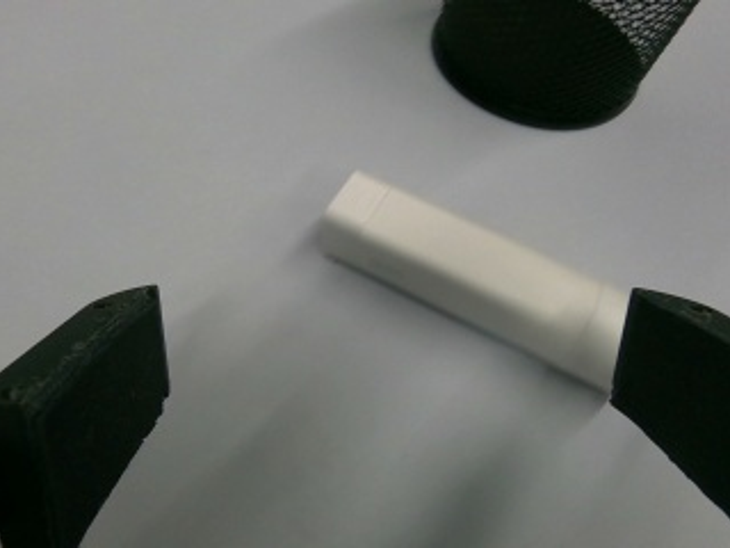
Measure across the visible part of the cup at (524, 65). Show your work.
Real size ≈ 7.3 cm
Edges: (439, 65), (651, 65)
Size in pixels = 651 − 439 = 212 px
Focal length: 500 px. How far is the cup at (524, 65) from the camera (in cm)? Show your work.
Depth = focal length × real size ÷ size in pixels = 500 × 7.3 ÷ 212 = 17.2 cm
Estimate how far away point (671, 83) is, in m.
0.20
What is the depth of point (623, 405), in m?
0.09
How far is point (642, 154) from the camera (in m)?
0.18
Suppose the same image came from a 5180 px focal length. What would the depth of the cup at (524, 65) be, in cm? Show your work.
Depth = focal length × real size ÷ size in pixels = 5180 × 7.3 ÷ 212 = 178.4 cm
